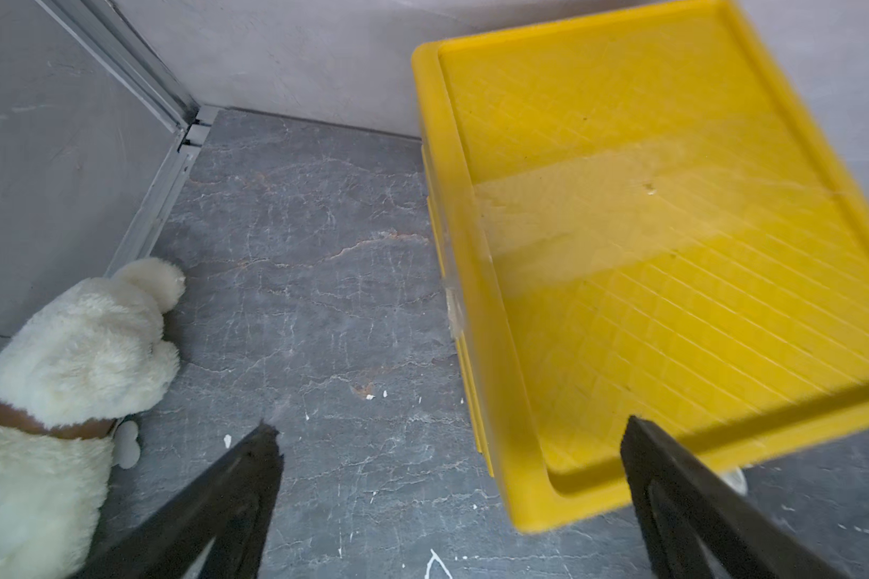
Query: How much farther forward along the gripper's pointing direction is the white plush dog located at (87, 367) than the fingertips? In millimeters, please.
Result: 125 mm.
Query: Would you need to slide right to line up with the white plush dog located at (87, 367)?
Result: No.
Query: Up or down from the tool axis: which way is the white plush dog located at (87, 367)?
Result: Down.
